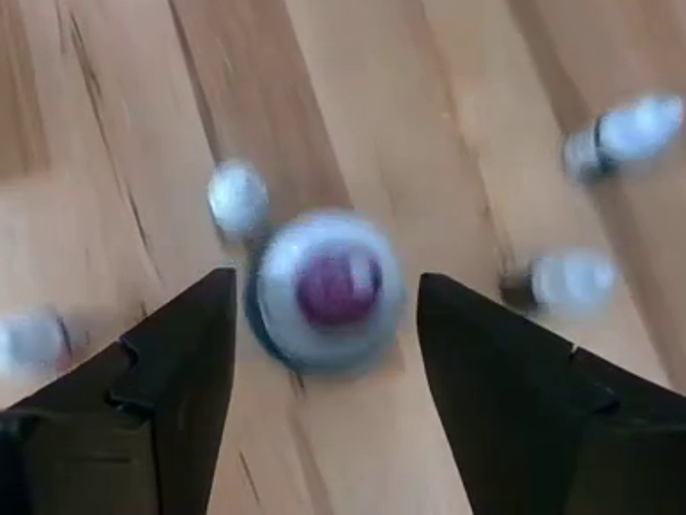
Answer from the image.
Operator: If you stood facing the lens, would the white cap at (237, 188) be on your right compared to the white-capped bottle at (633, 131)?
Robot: yes
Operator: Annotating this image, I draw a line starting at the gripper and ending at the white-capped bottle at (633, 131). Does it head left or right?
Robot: right
